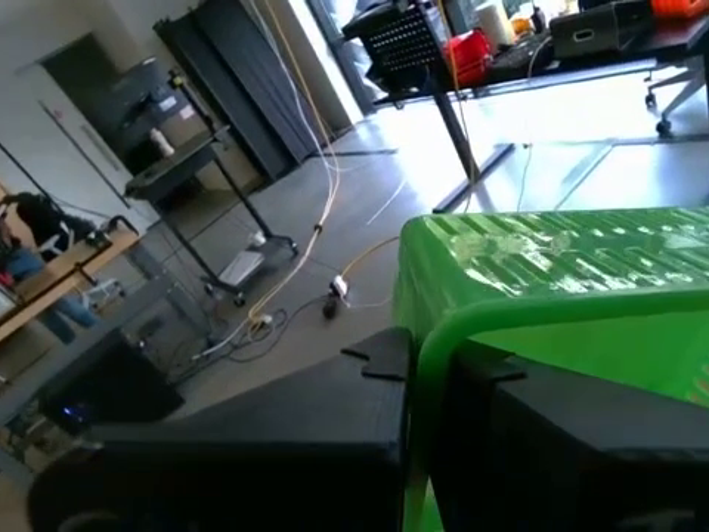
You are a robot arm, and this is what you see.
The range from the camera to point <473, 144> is 302.7 cm.
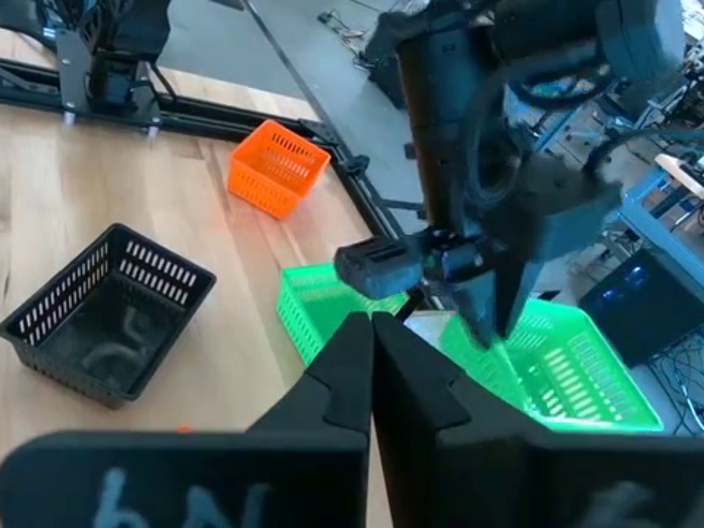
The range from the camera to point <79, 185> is 52.1 cm.
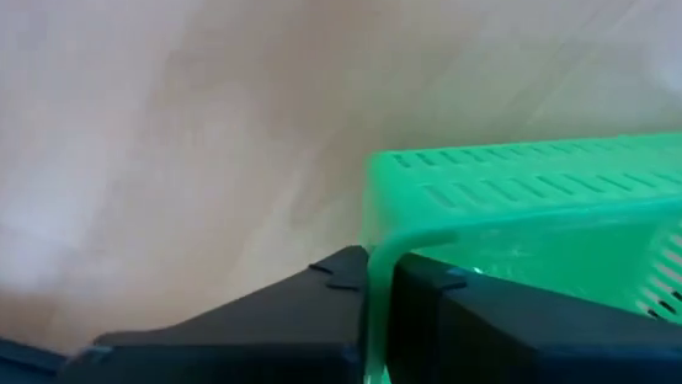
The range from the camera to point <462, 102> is 12.2 cm.
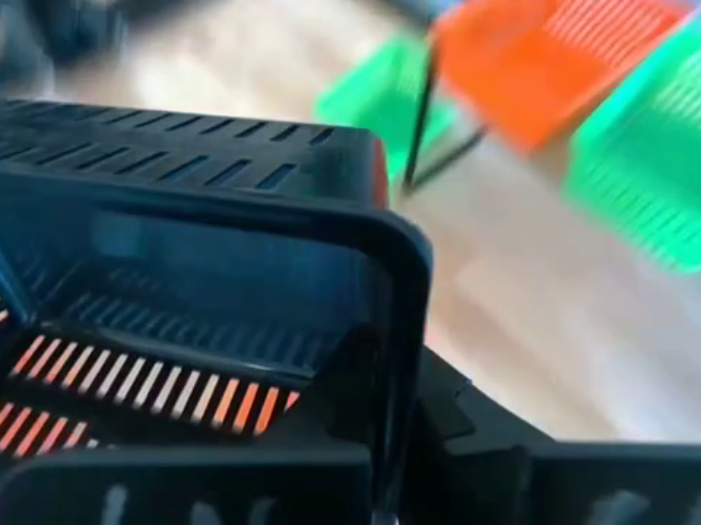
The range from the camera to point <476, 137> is 54.1 cm.
